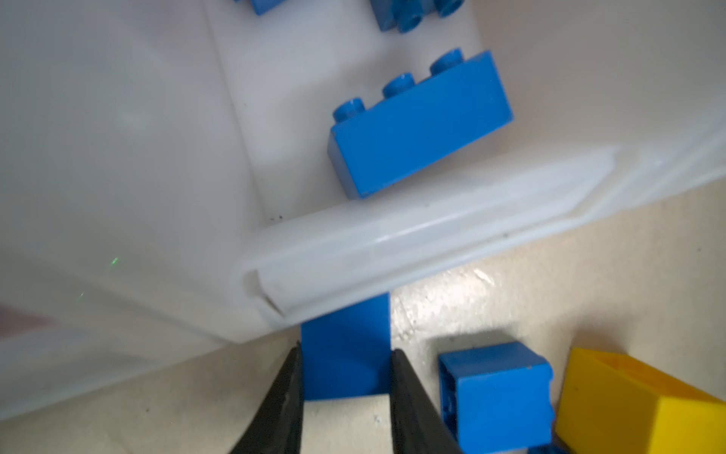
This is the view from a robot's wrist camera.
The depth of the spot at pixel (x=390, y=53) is 9.3 cm.
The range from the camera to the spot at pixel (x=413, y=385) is 7.3 cm.
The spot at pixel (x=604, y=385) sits 10.0 cm from the camera.
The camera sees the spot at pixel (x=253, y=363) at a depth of 10.3 cm.
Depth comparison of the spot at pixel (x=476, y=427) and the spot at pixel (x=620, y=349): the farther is the spot at pixel (x=620, y=349).
